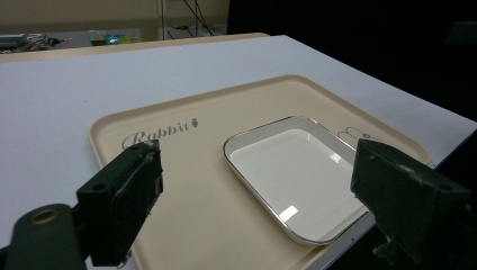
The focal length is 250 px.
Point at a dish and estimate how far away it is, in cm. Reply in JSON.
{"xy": [293, 173], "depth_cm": 28.7}
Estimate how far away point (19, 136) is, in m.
0.28
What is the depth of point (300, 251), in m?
0.21
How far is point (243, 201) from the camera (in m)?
0.25
